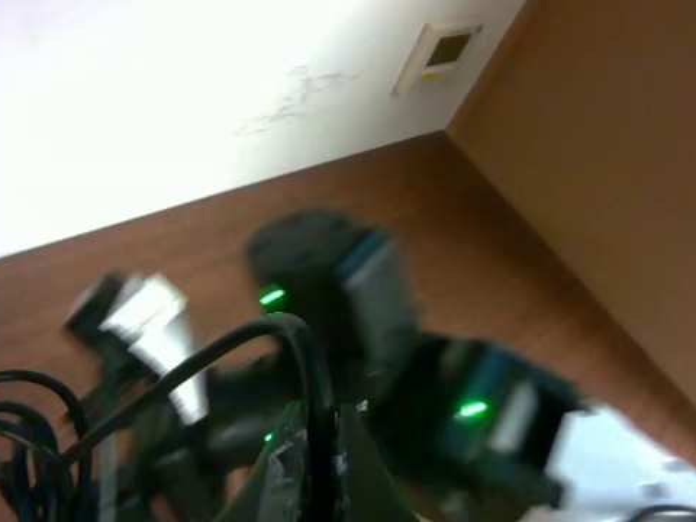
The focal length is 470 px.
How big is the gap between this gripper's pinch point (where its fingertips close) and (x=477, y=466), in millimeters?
118

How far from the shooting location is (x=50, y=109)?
44.1 centimetres

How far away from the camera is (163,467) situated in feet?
0.696

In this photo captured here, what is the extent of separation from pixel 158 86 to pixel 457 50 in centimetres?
48.9

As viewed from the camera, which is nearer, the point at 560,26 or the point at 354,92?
the point at 354,92

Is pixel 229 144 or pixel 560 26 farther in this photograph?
pixel 560 26

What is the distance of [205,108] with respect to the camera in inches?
22.08

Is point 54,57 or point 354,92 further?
point 354,92

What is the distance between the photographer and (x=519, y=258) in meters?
0.864

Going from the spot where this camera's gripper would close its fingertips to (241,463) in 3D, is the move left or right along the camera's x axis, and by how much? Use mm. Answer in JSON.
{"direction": "left", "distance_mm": 50}

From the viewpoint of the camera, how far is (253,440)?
9.32 inches

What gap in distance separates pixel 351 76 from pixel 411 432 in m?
0.586

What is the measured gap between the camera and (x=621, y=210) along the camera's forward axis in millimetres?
806

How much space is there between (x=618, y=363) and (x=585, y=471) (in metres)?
0.720

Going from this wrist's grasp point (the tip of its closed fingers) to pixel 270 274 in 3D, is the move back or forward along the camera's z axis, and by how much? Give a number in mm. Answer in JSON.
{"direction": "forward", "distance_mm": 105}

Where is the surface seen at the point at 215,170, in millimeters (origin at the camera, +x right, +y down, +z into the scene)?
(-190, -129, 666)

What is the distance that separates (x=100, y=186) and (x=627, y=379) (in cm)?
84.7

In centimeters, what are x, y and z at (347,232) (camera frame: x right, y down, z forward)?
(-0.1, -1.3, 21.1)

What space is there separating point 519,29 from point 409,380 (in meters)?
0.816

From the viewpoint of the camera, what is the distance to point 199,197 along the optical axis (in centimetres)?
69.7

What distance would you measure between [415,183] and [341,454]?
2.764 ft

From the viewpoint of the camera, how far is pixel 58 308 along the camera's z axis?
545 mm

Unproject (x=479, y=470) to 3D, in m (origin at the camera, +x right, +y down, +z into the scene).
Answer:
(0.051, 0.082, 0.186)

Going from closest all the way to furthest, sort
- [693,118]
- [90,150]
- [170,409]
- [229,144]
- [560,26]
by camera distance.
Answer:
[170,409]
[90,150]
[229,144]
[693,118]
[560,26]

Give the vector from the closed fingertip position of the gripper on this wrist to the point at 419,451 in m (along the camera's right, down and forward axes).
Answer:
(0.034, 0.046, 0.102)

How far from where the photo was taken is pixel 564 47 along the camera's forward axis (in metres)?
0.791

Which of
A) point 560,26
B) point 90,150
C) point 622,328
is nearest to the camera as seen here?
point 90,150
